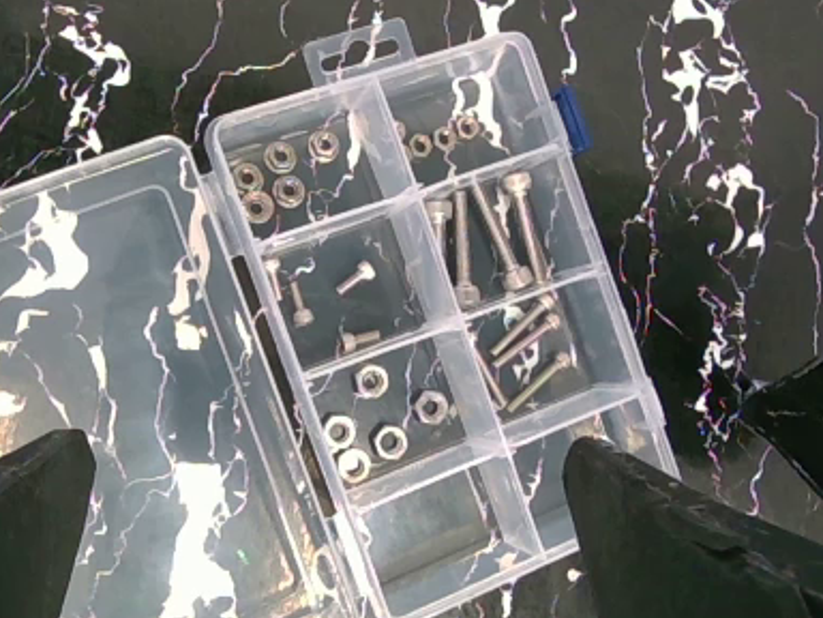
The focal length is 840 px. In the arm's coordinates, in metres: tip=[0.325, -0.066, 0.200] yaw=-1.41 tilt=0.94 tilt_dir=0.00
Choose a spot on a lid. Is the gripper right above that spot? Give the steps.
Lid: at (71, 299)
Going straight down, the gripper lands at: (231, 424)
Gap right in the picture ≈ -0.062 m
Gap up in the picture ≈ 0.048 m
Picture right, in the arm's axes = (cos(yaw), sin(yaw)) = (cos(-1.41), sin(-1.41)) = (0.160, -0.987)
Picture up, in the arm's axes = (-sin(yaw), cos(yaw)) = (0.987, 0.160)
Move = gap right × picture right + gap up × picture up = -0.062 × (0.160, -0.987) + 0.048 × (0.987, 0.160) = (0.037, 0.069) m
New position = tip + move = (0.325, -0.066) + (0.037, 0.069) = (0.362, 0.003) m
Length of the move = √(0.037² + 0.069²) = 0.078 m
Lined up (within 0.02 m)? 0.078 ≥ 0.02, so no
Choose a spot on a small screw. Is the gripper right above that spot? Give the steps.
Small screw: at (562, 361)
Going straight down, the gripper lands at: (231, 424)
Gap right in the picture ≈ 0.141 m
Gap up in the picture ≈ 0.027 m
Picture right, in the arm's axes = (cos(yaw), sin(yaw)) = (cos(-1.41), sin(-1.41)) = (0.160, -0.987)
Picture up, in the arm's axes = (-sin(yaw), cos(yaw)) = (0.987, 0.160)
Move = gap right × picture right + gap up × picture up = 0.141 × (0.160, -0.987) + 0.027 × (0.987, 0.160) = (0.049, -0.135) m
New position = tip + move = (0.325, -0.066) + (0.049, -0.135) = (0.374, -0.201) m
Length of the move = √(0.049² + (-0.135)²) = 0.144 m
Lined up (within 0.02 m)? 0.144 ≥ 0.02, so no
